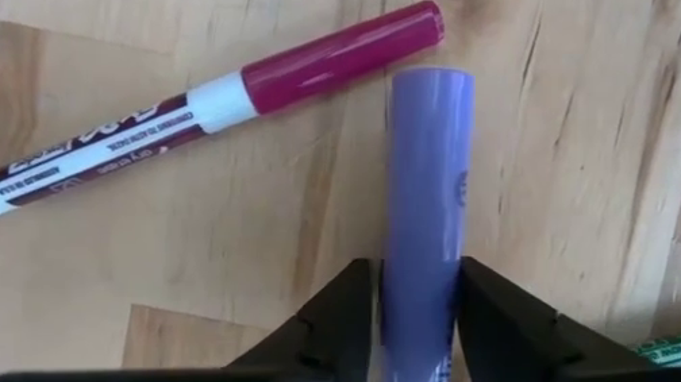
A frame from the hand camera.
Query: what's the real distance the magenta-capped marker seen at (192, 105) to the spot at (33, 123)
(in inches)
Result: 1.6
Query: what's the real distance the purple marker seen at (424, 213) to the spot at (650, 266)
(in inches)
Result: 2.4
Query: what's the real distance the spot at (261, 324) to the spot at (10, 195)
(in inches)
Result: 2.3
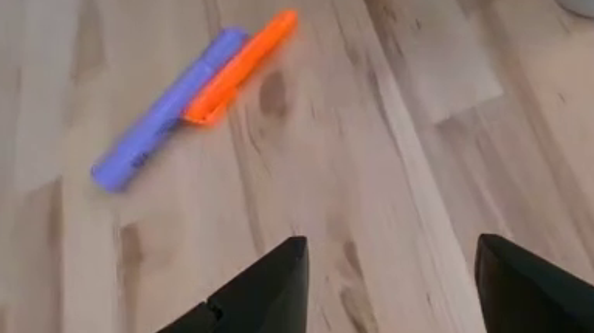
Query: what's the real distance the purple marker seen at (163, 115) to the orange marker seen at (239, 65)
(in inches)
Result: 2.0
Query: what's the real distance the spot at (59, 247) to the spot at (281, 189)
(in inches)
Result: 6.0
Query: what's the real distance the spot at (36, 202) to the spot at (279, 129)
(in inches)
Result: 7.1
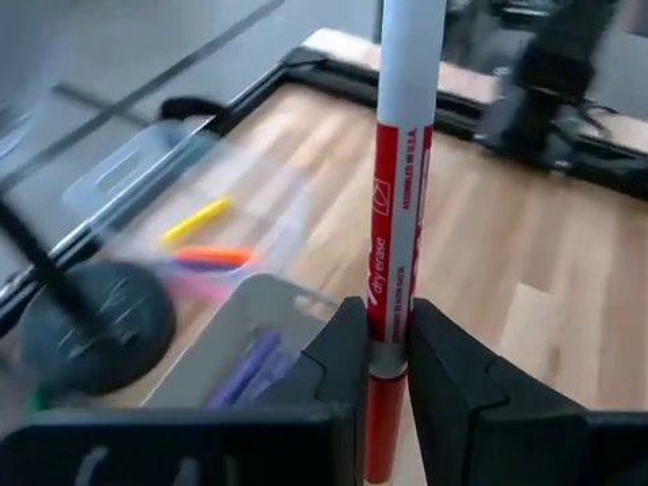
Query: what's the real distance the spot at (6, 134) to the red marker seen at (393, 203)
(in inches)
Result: 10.3
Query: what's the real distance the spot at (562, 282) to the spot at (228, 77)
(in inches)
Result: 87.9
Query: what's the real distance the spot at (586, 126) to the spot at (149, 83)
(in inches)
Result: 87.6
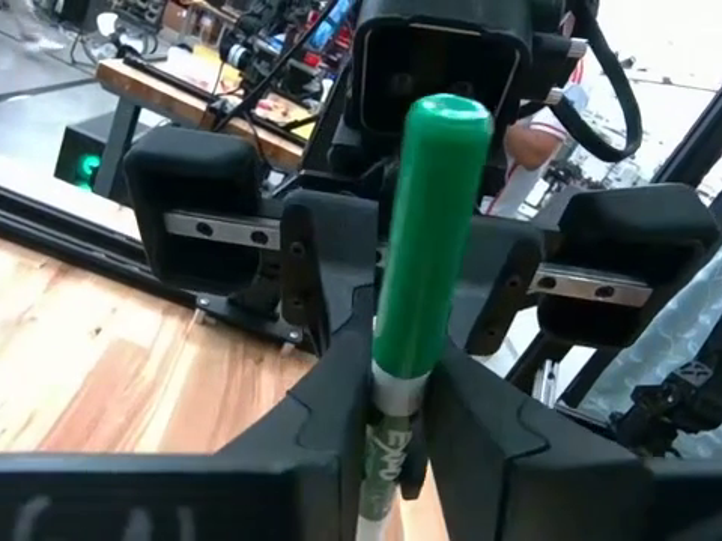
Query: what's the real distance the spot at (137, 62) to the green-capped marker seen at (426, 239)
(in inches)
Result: 68.7
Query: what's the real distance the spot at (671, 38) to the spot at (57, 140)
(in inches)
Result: 180.7
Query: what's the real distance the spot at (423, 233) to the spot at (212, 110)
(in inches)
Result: 61.2
